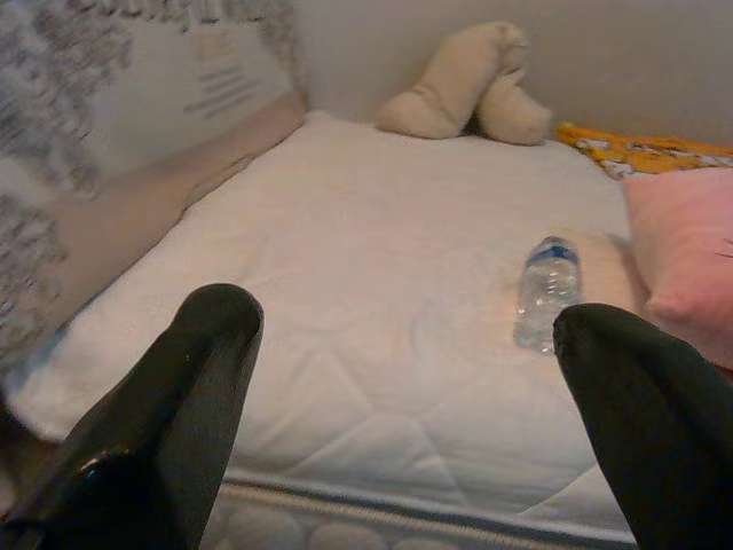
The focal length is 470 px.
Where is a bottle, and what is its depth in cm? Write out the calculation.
Pixel: (548, 291)
Opposite edges: (519, 291), (581, 298)
Apparent span = √((581 − 519)² + (298 − 291)²) = 62 px
Physical span ≈ 6.5 cm
Depth = focal length × physical span / apparent span = 470 × 6.5 / 62 = 49.3 cm
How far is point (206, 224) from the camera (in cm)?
65.1
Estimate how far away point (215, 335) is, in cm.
7.9
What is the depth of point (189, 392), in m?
0.067
